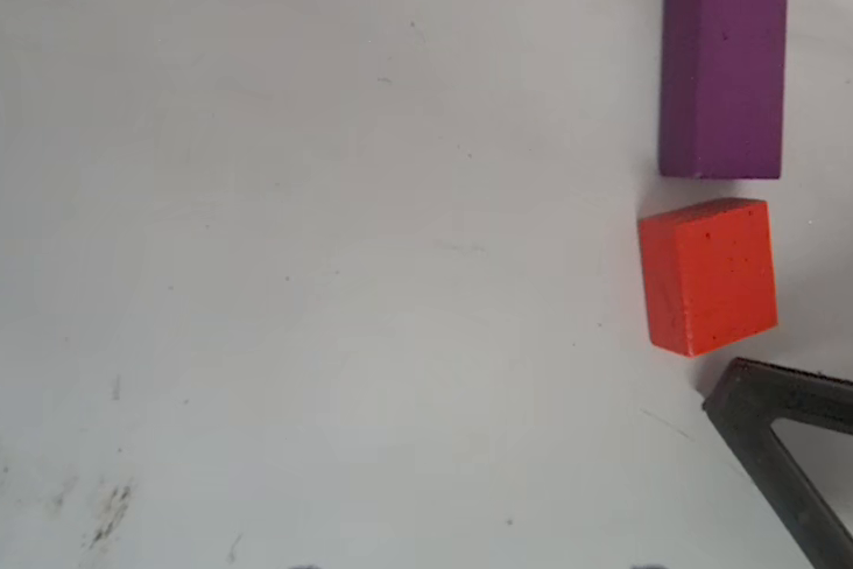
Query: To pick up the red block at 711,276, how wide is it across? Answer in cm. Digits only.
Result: 3.2
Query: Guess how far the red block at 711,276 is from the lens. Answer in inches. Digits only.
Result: 7.3
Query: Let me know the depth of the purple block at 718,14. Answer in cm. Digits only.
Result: 18.4
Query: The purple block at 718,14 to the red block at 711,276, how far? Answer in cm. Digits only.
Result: 5.8
